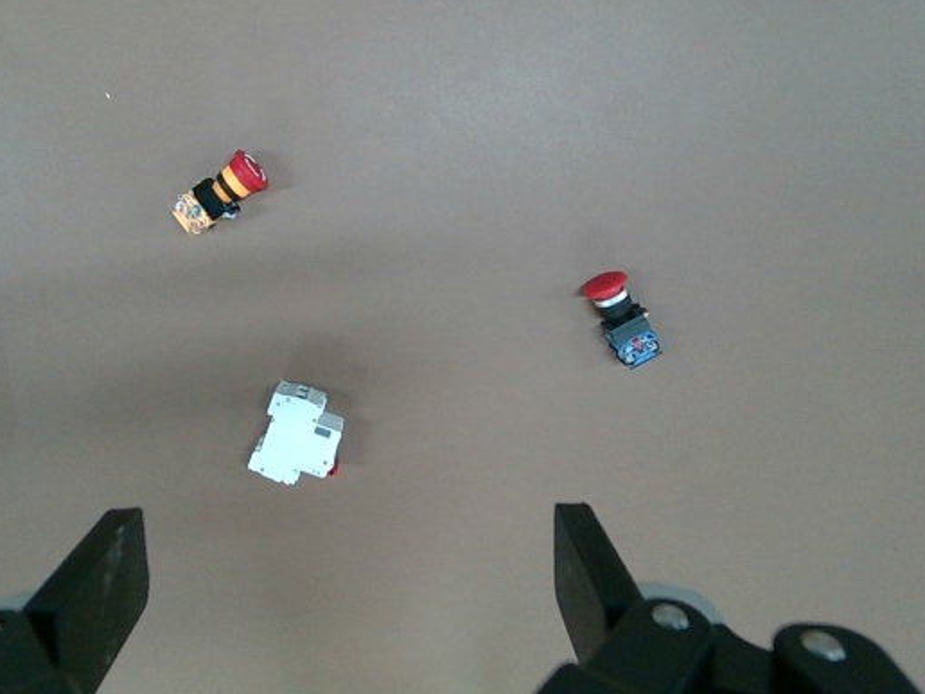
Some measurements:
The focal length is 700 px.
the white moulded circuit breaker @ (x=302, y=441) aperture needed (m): 0.059
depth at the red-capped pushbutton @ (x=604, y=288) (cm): 57.4
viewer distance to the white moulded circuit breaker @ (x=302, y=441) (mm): 589
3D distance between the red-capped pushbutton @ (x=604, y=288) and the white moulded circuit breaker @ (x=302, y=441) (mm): 283
